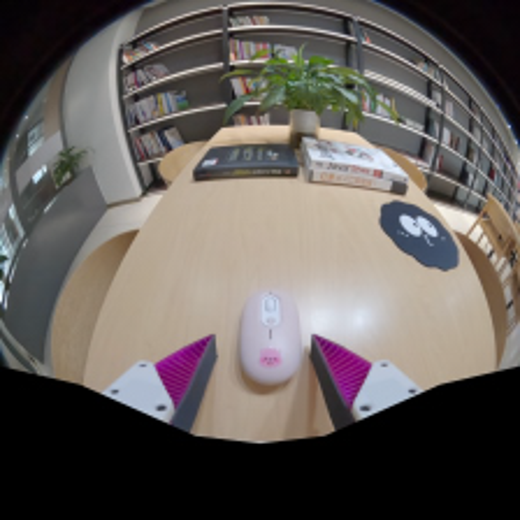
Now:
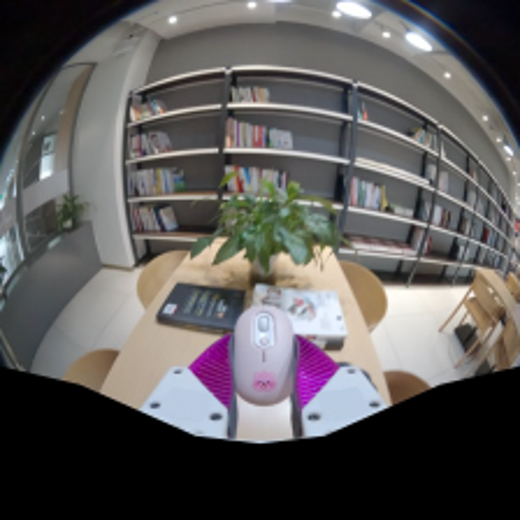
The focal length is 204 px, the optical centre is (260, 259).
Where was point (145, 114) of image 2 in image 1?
[138, 54]
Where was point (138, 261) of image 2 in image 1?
[145, 189]
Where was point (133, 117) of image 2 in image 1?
[126, 60]
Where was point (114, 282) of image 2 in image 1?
[123, 215]
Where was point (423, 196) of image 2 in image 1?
[432, 116]
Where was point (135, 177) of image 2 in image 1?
[134, 108]
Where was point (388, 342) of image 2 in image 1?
hidden
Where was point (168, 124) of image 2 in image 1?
[164, 56]
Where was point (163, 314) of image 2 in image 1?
[202, 168]
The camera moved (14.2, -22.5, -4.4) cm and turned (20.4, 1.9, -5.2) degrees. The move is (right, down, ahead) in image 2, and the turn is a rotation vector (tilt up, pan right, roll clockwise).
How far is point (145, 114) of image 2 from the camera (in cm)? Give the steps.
Same point in image 1: (138, 54)
Lens distortion: too large to triangulate
Estimated depth ~ 143.6 cm
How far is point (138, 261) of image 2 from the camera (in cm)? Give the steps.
Same point in image 1: (145, 189)
Lens distortion: too large to triangulate
Estimated depth ~ 221.4 cm
